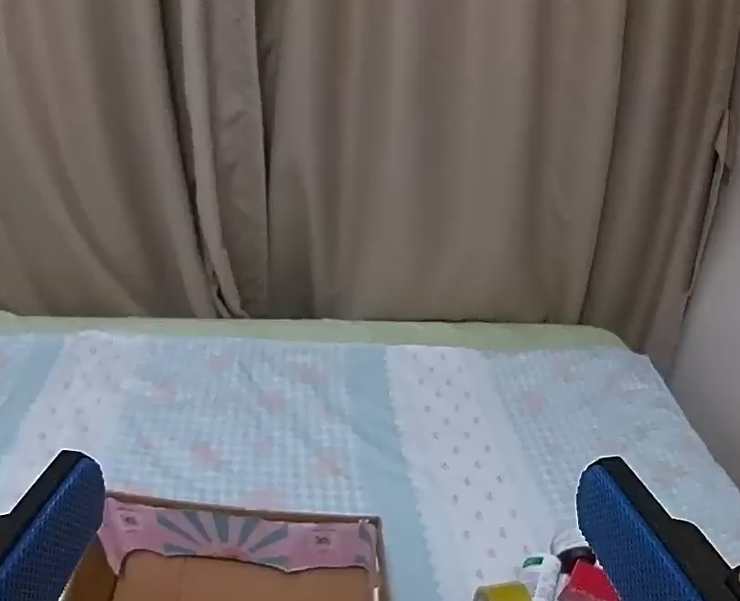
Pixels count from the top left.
Distance from camera: which is greater, the spot at pixel (241, 594) or the spot at pixel (221, 186)? Tell me briefly. -> The spot at pixel (221, 186) is deeper.
Distance from camera: which is greater, the spot at pixel (221, 37) or the spot at pixel (337, 359)? Tell me briefly. -> The spot at pixel (337, 359) is deeper.
How much distance lies between the spot at pixel (221, 186) and the spot at pixel (337, 359), point to point? Tell me briefly. -> Roughly 37.6 cm in a straight line.
I want to know how far the spot at pixel (327, 369) is from the camera. Tell me briefly. -> Somewhere near 99.5 cm.
The spot at pixel (327, 369) is how far from the spot at pixel (479, 197)? Tell me briefly. -> roughly 40.4 cm
Distance of the spot at pixel (241, 594) relative to the spot at pixel (221, 37)? Tell me briefly. -> Straight line: 83.3 cm.
The spot at pixel (479, 197) closer than 200 cm to the lens? -> Yes.
Could you estimate how far the spot at pixel (179, 307) is from the camera? Tell me briefly. -> About 102.6 cm.
